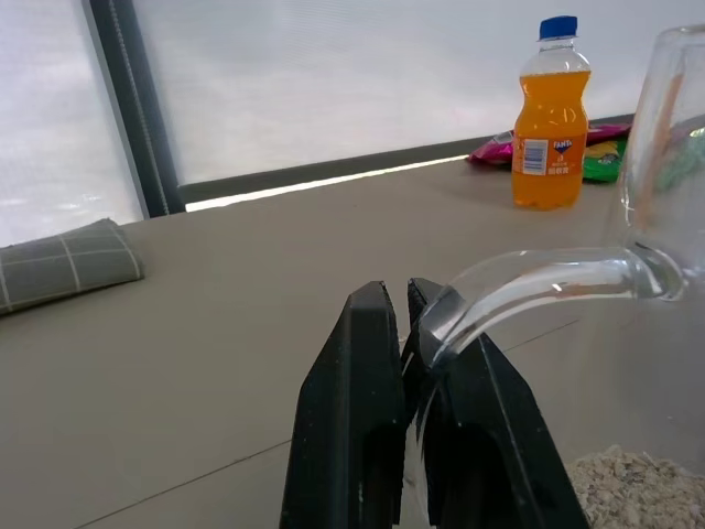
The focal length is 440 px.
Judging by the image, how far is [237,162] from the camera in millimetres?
646

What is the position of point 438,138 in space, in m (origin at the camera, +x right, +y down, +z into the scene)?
(0.152, -0.235, 0.786)

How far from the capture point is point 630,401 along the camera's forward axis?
158 millimetres

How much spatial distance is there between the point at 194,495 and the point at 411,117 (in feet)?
2.312

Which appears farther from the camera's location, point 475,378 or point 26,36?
point 26,36

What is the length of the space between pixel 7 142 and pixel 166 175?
0.599ft

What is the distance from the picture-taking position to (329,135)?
2.274 ft

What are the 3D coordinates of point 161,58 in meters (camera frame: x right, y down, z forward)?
(-0.252, -0.273, 0.559)

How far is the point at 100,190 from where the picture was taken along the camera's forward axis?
0.583m

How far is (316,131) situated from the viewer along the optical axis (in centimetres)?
68.1

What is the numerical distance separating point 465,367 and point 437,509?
0.075ft

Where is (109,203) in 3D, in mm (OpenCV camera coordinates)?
(-338, -89, 592)

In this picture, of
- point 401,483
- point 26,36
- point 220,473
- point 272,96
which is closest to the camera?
point 401,483

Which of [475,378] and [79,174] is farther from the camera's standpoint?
[79,174]

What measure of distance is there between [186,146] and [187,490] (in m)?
0.551

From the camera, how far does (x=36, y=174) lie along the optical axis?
54.3cm

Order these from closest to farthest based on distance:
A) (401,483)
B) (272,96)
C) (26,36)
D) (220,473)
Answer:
(401,483) → (220,473) → (26,36) → (272,96)

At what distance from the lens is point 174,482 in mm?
155

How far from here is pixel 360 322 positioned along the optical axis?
0.241 feet

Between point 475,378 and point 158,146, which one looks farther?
point 158,146

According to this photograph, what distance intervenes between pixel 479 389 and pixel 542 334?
14.9cm

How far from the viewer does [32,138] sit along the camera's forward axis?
0.531 metres

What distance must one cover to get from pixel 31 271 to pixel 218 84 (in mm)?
405
